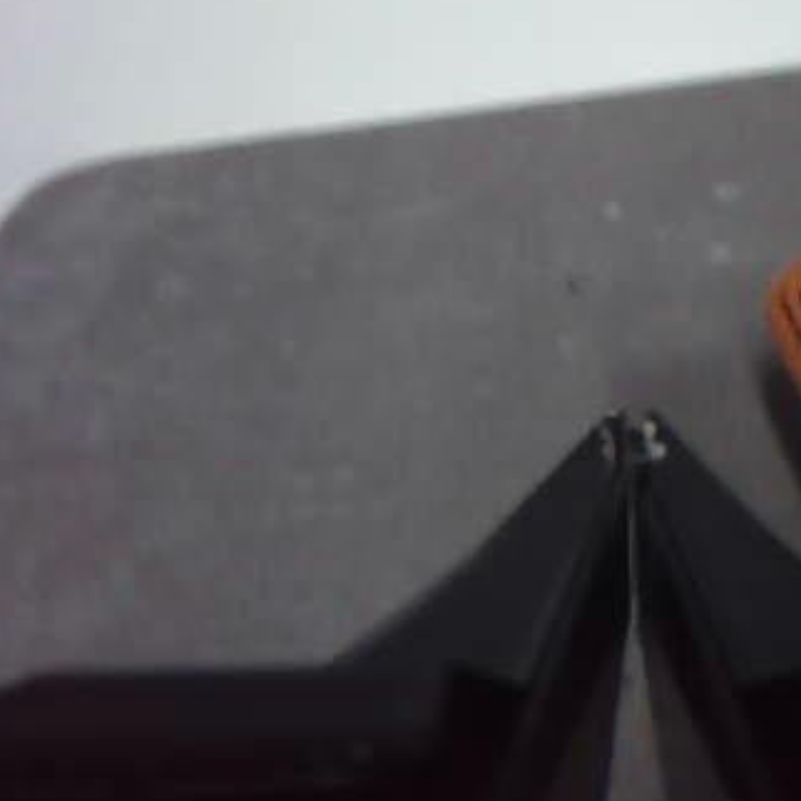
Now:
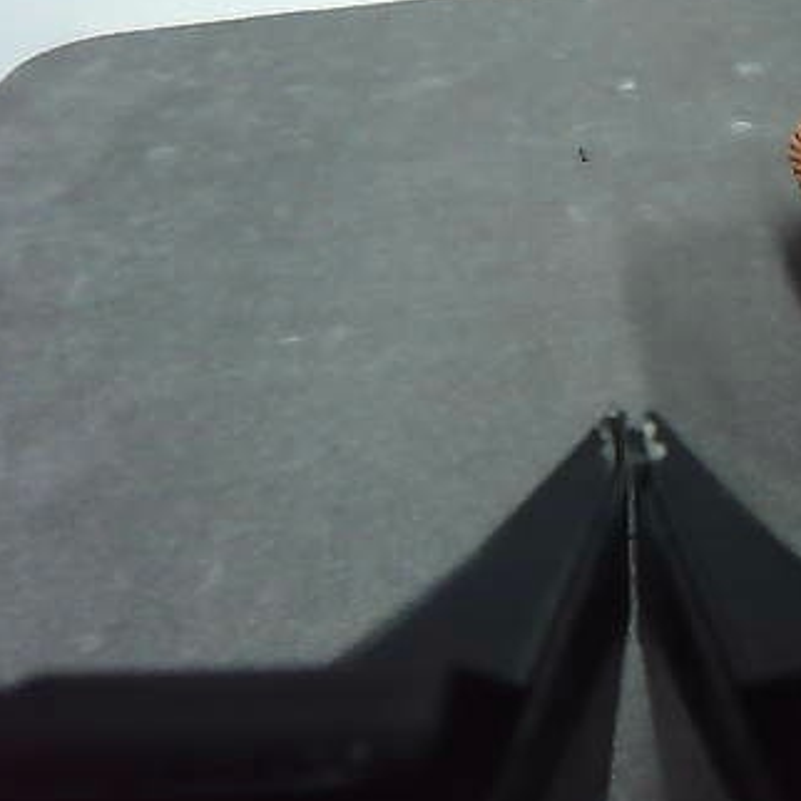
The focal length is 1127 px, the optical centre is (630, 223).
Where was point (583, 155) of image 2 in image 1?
[572, 285]
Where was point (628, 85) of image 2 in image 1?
[612, 211]
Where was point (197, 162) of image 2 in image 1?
[206, 295]
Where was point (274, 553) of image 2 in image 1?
hidden
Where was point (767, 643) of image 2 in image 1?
on the gripper
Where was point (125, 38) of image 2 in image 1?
[131, 161]
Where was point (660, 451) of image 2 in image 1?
on the gripper
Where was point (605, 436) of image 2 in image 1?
on the gripper
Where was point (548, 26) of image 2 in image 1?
[536, 147]
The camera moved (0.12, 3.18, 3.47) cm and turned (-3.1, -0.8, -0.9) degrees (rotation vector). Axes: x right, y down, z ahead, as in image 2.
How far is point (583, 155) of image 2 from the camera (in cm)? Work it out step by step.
In image 1: (572, 285)
Lens distortion: small
With the camera's turn undone = (572, 285) rotated by (3.1, 0.8, 0.9) degrees = (587, 223)
Disparity in y = 223 - 155 = 68 px
Pixels from centre = 223 - 223 = 0 px
Depth = (focal length * move down - pixels from centre * move ahead) / disparity = (1127 * 3.18 - 0 * 3.47) / 68 = (3583.86 - 0) / 68 = 3583.86 / 68 = 52.7 cm
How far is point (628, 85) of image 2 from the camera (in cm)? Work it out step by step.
In image 1: (612, 211)
Lens distortion: small
With the camera's turn undone = (612, 211) rotated by (3.1, 0.8, 0.9) degrees = (628, 150)
Disparity in y = 150 - 85 = 65 px
Pixels from centre = 150 - 223 = -73 px
Depth = (focal length * move down - pixels from centre * move ahead) / disparity = (1127 * 3.18 - (-73) * 3.47) / 65 = (3583.86 - (-253.31)) / 65 = 3837.17 / 65 = 59.0 cm
